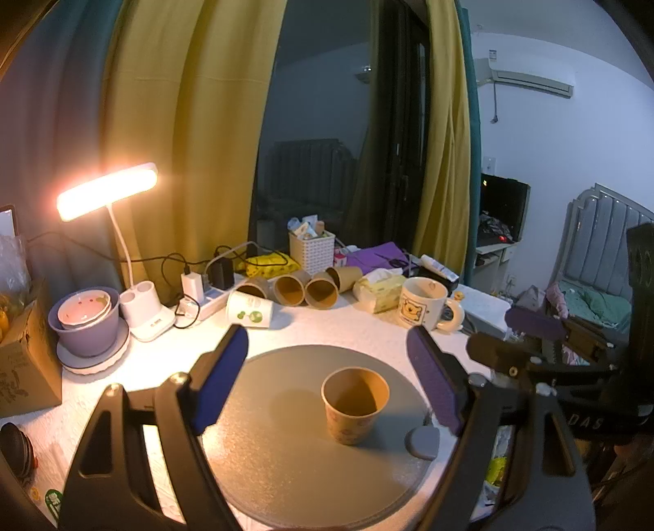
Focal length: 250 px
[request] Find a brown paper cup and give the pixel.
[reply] (353, 404)
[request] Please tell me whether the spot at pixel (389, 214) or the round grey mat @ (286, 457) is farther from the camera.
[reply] The spot at pixel (389, 214)
